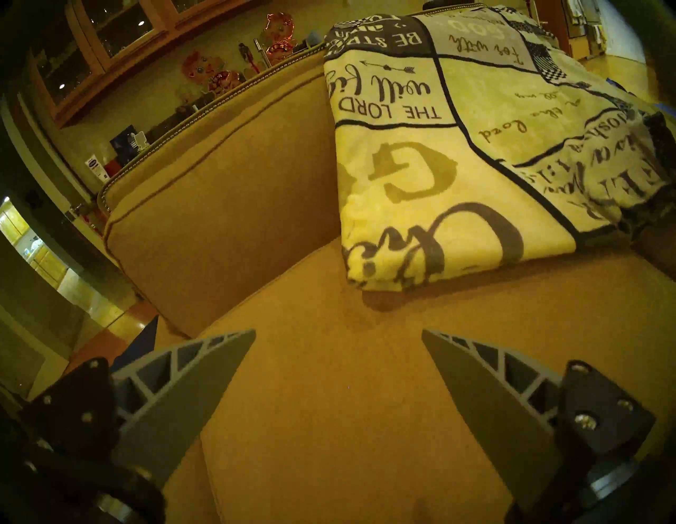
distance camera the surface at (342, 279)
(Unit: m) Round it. 0.34 metres
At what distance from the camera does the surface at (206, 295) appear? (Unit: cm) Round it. 43 centimetres
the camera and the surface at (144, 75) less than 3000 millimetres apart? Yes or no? yes
